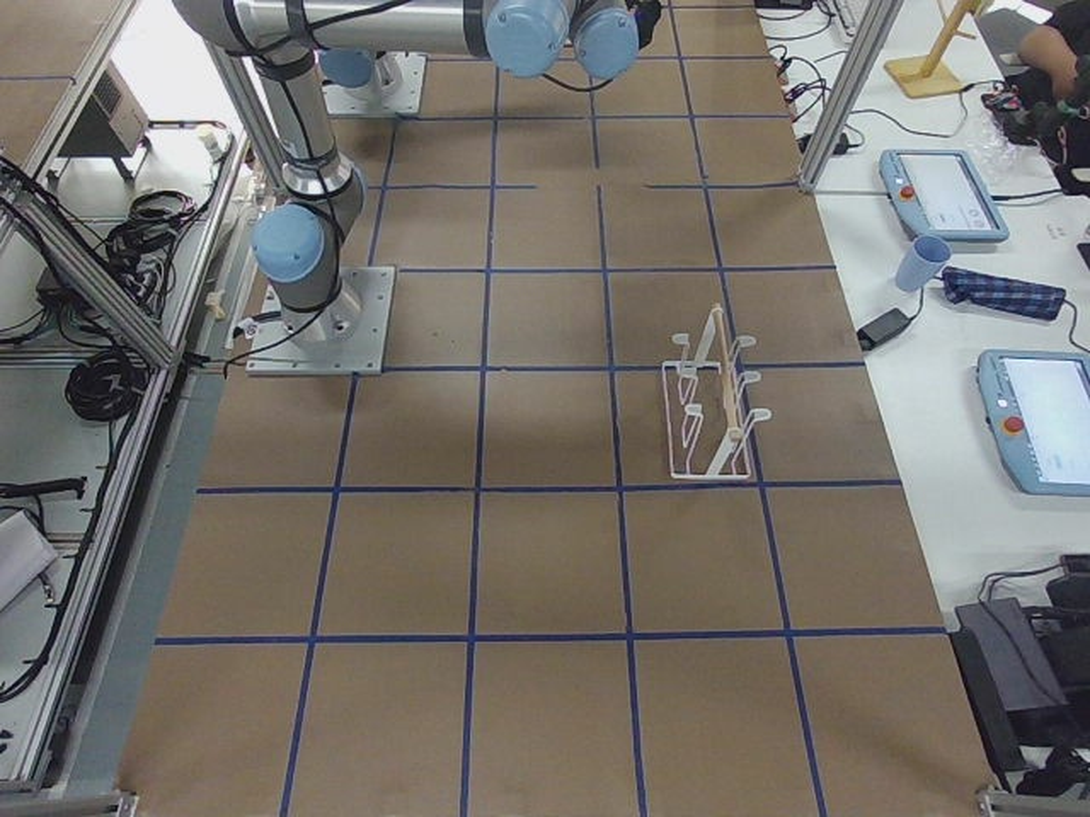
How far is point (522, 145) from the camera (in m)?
1.50
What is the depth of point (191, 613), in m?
0.96
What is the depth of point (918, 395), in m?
1.23
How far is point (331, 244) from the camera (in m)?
1.06
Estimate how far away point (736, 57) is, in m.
1.66
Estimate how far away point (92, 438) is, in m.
1.85
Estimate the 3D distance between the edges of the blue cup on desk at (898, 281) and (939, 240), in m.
0.11
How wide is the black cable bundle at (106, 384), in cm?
24.1
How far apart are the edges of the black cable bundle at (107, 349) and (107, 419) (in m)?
0.23
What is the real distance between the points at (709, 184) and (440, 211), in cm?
60.7
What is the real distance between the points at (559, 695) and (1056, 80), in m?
2.10
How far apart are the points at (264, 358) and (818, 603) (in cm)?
104.3
